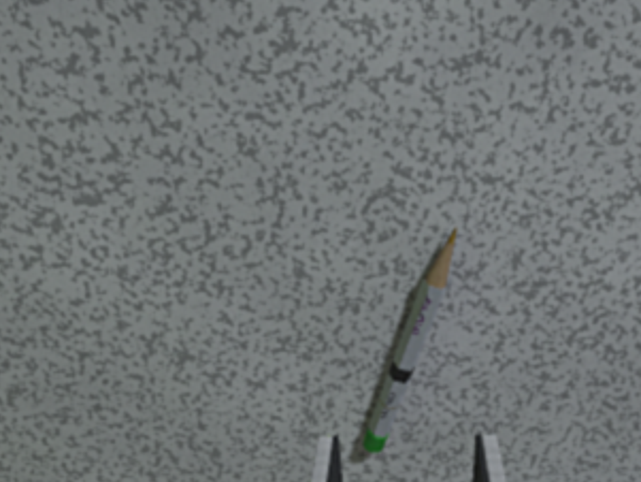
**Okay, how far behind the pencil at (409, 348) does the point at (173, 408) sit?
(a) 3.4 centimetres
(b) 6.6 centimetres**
a

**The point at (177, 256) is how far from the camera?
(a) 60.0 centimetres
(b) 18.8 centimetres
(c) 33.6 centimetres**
b

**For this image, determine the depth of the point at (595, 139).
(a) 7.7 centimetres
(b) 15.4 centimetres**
b

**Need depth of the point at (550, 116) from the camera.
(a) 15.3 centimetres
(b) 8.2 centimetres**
a

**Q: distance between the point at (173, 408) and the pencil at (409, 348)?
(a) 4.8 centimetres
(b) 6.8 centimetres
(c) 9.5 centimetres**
c

